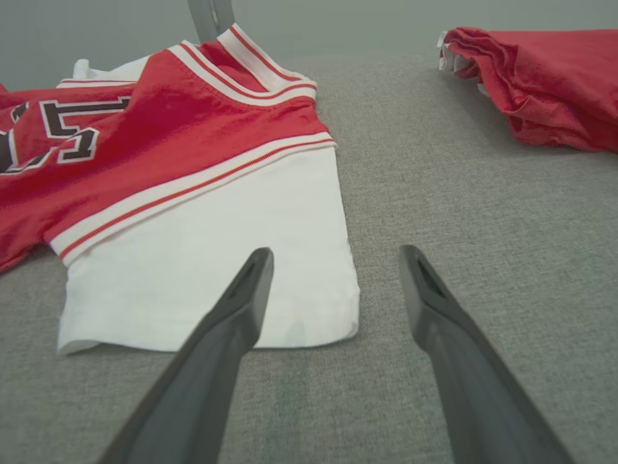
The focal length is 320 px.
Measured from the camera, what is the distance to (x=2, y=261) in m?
0.163

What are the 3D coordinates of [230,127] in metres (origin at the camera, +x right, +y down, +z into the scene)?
(-0.057, -0.076, 0.232)

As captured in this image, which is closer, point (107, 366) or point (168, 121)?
point (107, 366)

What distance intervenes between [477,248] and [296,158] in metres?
0.115

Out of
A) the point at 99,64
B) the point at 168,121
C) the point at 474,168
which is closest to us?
the point at 474,168

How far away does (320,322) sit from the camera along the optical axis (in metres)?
0.134

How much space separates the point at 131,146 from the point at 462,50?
0.808ft

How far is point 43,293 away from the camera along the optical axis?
15.8 centimetres

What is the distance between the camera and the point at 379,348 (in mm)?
129

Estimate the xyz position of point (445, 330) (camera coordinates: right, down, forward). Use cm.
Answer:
(3.3, 2.4, 7.5)

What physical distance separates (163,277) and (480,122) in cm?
23.0

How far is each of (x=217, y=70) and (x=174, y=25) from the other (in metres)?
0.481

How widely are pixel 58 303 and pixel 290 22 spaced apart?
65.1cm

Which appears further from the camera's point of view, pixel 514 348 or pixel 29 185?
pixel 29 185

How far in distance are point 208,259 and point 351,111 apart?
163mm

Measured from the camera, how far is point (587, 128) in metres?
0.186

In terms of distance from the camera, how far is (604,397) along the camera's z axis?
0.367 ft

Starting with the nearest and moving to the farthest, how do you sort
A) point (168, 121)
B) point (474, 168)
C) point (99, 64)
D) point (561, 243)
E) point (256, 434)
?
point (256, 434)
point (561, 243)
point (474, 168)
point (168, 121)
point (99, 64)

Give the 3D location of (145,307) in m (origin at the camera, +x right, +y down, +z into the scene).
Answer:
(-0.072, 0.034, 0.144)

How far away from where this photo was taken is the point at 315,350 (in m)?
0.130

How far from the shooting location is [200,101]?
23.4 cm

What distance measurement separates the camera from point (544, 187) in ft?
0.584

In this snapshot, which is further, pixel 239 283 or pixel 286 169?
pixel 286 169
